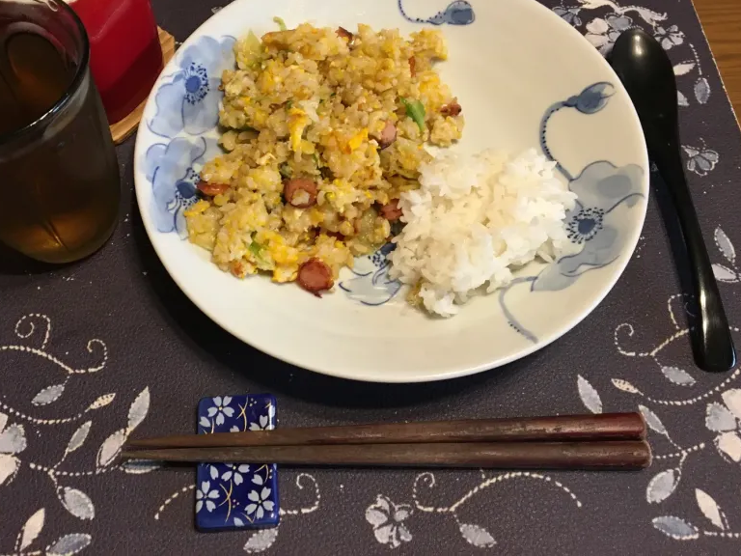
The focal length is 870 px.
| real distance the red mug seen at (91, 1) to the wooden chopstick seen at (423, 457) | 23 cm |
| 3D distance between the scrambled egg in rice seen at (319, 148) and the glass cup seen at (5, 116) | 14 cm |
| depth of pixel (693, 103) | 44 cm |
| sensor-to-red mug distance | 37 cm |
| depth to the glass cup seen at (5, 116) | 36 cm |
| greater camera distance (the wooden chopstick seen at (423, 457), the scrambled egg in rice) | the scrambled egg in rice |
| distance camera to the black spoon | 41 cm |
